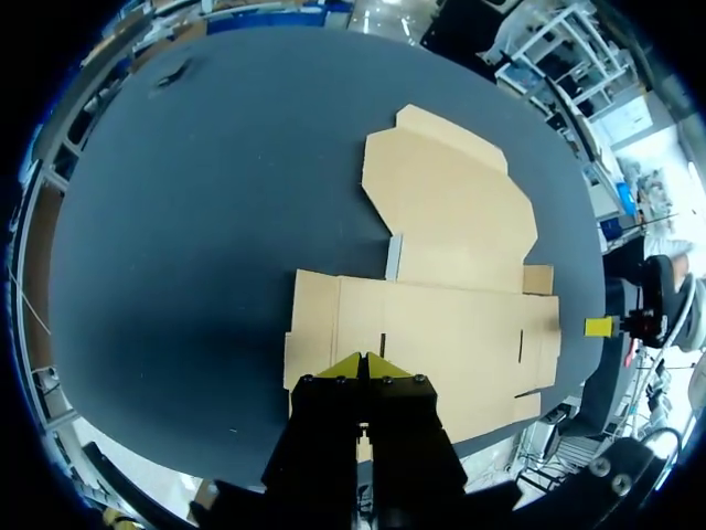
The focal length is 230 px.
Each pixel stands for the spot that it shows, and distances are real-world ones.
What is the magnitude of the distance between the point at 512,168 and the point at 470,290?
0.23 metres

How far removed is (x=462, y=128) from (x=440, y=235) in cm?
17.6

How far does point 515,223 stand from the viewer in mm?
262

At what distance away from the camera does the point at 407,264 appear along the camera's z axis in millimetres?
210

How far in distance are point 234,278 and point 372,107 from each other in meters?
0.24

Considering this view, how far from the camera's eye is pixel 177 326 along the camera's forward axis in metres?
0.15

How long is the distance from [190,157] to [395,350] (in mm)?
283

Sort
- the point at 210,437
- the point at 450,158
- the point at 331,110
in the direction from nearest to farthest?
the point at 210,437, the point at 331,110, the point at 450,158

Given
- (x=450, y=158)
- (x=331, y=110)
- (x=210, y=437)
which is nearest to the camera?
(x=210, y=437)

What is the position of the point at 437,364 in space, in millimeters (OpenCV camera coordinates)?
(73, 90, 207)

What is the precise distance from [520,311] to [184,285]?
0.37 metres

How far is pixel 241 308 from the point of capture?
0.17 meters

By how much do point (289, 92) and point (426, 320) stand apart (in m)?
0.30

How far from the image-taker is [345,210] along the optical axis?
20.3 centimetres

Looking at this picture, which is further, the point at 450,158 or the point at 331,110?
the point at 450,158

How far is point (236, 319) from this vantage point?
0.17 m

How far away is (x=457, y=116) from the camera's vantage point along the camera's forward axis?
27.0 cm

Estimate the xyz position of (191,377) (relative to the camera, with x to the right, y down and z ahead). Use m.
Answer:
(-0.151, 0.092, 0.147)

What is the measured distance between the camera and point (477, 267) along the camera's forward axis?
233 mm

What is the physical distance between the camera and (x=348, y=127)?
0.714 feet

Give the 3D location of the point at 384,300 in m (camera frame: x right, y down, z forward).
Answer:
(0.018, 0.024, 0.201)

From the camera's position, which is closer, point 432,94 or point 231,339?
point 231,339
